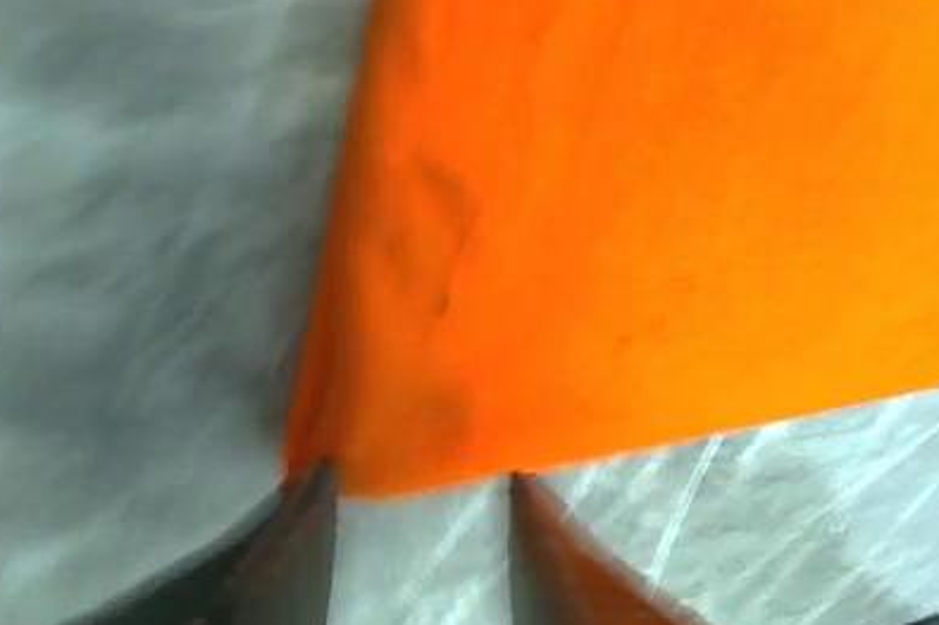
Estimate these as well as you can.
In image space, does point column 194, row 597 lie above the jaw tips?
No.
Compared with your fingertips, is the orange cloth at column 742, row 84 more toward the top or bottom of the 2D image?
The orange cloth at column 742, row 84 is closer to the top edge than the fingertips.
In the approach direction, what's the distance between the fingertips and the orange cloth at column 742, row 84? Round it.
In the gripper's forward direction, the gap from the tips to the orange cloth at column 742, row 84 measures 6 cm.
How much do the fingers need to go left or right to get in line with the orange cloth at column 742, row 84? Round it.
The lateral move that lines the hand up with the orange cloth at column 742, row 84 is 6 cm right.
